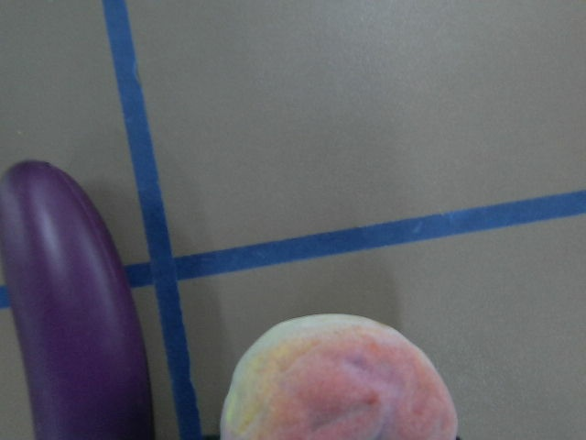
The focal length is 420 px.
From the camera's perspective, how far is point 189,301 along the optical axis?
181 millimetres

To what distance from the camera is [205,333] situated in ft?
0.593

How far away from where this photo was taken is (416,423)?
0.138 m

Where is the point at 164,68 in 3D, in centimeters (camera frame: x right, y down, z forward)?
(-5.5, -6.4, 18.0)

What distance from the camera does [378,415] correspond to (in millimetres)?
134

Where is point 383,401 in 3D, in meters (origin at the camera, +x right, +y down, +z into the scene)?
(0.029, 0.059, 0.136)

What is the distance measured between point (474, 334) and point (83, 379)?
0.505 ft

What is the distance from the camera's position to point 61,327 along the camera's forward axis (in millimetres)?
146

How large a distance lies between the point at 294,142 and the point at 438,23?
0.079 metres

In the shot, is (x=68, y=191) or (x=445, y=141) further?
(x=445, y=141)

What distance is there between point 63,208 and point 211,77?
7.9 centimetres

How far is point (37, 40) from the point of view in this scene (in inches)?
7.11

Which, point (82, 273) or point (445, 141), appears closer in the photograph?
point (82, 273)

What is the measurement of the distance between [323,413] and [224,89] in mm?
131

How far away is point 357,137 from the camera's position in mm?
179

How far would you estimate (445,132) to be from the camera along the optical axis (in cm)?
17.9

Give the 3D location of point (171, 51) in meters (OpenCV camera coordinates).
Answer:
(-0.052, -0.071, 0.180)

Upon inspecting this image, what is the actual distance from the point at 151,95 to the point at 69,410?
12.5 centimetres

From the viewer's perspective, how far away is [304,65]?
0.180m

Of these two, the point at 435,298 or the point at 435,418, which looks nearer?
the point at 435,418

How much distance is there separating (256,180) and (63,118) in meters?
0.087
